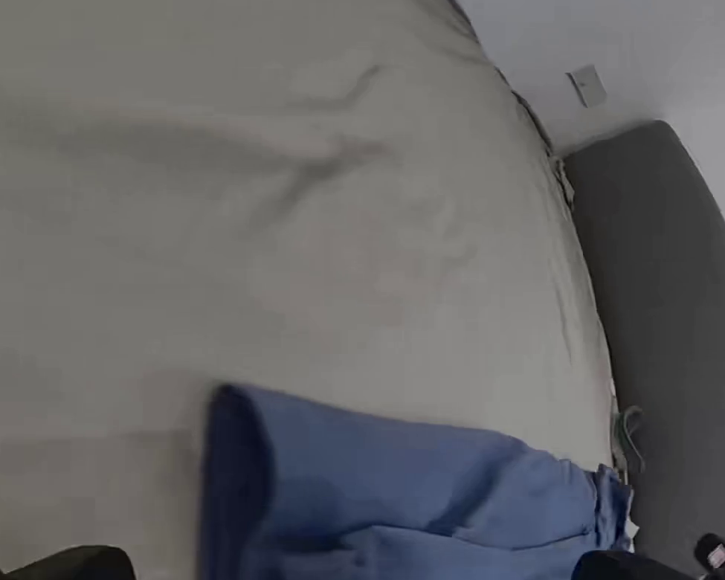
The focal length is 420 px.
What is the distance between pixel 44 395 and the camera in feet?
0.327

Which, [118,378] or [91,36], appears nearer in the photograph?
[118,378]

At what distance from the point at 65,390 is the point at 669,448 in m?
1.230

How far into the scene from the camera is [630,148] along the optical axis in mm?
1334

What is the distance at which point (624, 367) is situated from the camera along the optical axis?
105.1 centimetres

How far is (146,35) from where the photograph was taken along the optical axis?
0.177 metres

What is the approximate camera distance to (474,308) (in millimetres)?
366

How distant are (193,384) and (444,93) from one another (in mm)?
538

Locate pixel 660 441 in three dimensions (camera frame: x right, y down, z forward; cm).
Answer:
(79.6, 36.9, 88.8)

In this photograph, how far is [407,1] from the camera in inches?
24.39

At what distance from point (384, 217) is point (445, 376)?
0.118m

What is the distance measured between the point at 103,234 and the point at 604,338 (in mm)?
1282

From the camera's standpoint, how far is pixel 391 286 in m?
0.267

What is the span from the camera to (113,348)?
0.123m

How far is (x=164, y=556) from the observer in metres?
0.107

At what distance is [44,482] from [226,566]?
2.70 inches

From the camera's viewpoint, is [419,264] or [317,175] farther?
[419,264]

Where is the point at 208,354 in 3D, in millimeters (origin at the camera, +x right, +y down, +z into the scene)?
(-58, 23, 151)

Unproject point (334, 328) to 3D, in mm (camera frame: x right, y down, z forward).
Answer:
(-14, 19, 212)

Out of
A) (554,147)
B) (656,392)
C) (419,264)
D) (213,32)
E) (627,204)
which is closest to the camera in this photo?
(213,32)

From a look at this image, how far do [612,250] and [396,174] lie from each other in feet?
3.918

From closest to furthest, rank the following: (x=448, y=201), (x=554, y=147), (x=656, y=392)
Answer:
(x=448, y=201) → (x=656, y=392) → (x=554, y=147)
